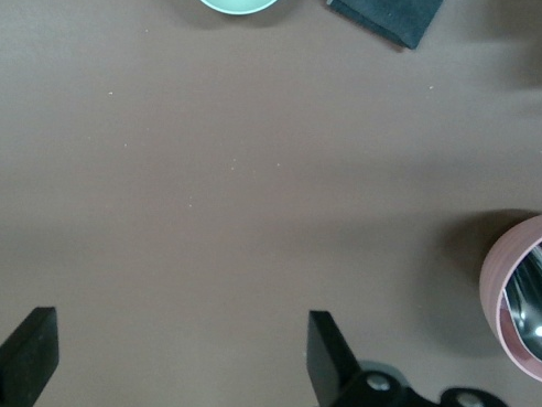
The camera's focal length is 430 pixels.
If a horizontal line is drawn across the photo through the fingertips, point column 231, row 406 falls below it.
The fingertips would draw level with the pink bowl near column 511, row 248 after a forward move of 28.0cm.
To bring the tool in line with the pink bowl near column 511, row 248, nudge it right.
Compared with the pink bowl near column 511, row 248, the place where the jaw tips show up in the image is lower.
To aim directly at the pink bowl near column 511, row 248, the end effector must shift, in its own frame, down.
